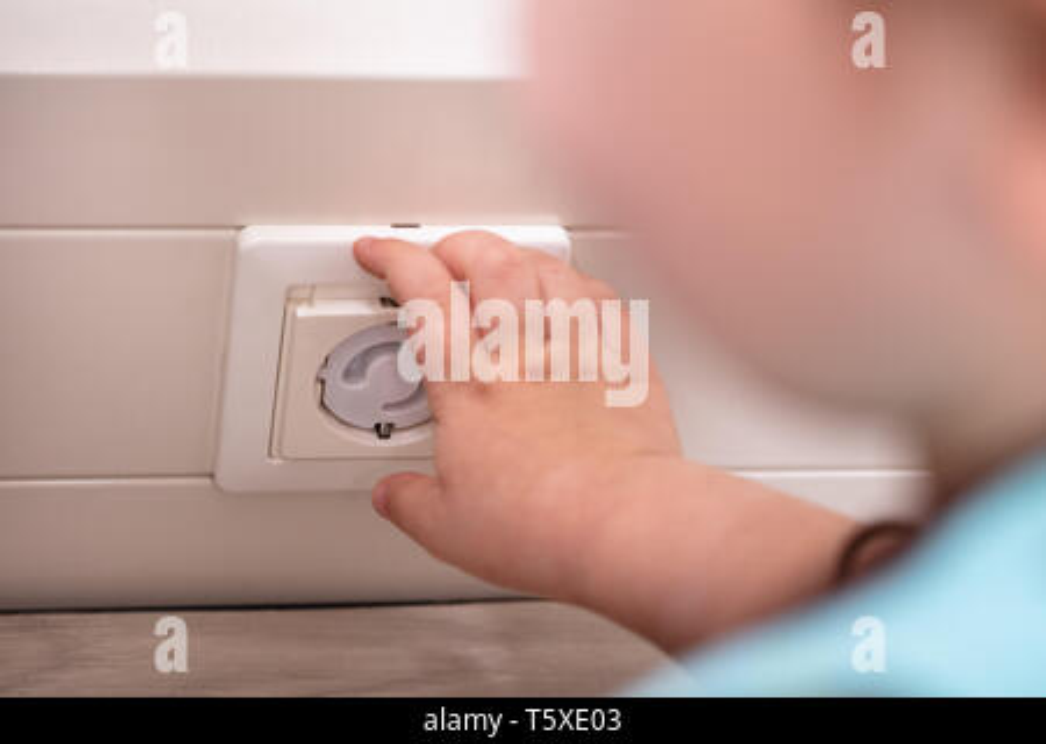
For this image, determine the depth of the round socket cover.
A) 0.417 m
B) 0.743 m
C) 1.323 m
D) 0.234 m
-> A) 0.417 m
How far into the scene is the spot at pixel (828, 91), counting from the camera?
A) 0.820 m
B) 1.629 m
C) 3.237 m
D) 0.413 m
-> D) 0.413 m
Tell me the distance from the viewpoint to the electrical outlet at (326, 361).
A) 0.413 m
B) 0.239 m
-> A) 0.413 m
how far away is the white socket faceplate from the camera in this shot
A) 0.787 m
B) 0.408 m
-> B) 0.408 m
please estimate depth for the spot at pixel (319, 352)
A) 0.409 m
B) 0.132 m
C) 0.233 m
D) 0.075 m
-> A) 0.409 m
Check: the spot at pixel (761, 191) nearer than 0.7 m to camera?
A) No
B) Yes
-> B) Yes
Give me the depth of the spot at pixel (700, 68).
A) 0.640 m
B) 1.003 m
C) 0.408 m
D) 1.573 m
-> C) 0.408 m
